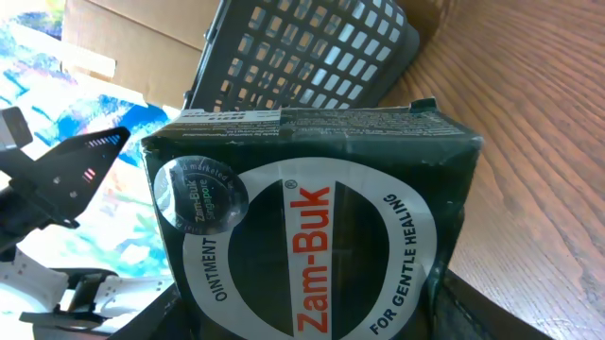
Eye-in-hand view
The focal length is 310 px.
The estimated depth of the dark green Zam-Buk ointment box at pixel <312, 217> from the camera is seven centimetres.
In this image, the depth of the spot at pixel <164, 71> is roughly eighty-five centimetres.
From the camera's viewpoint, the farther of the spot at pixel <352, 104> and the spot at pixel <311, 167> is the spot at pixel <352, 104>.
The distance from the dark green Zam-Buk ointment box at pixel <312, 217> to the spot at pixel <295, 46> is thirty-seven centimetres.
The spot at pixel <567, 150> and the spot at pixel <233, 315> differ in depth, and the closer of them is the spot at pixel <233, 315>.
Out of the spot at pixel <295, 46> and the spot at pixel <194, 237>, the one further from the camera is the spot at pixel <295, 46>.
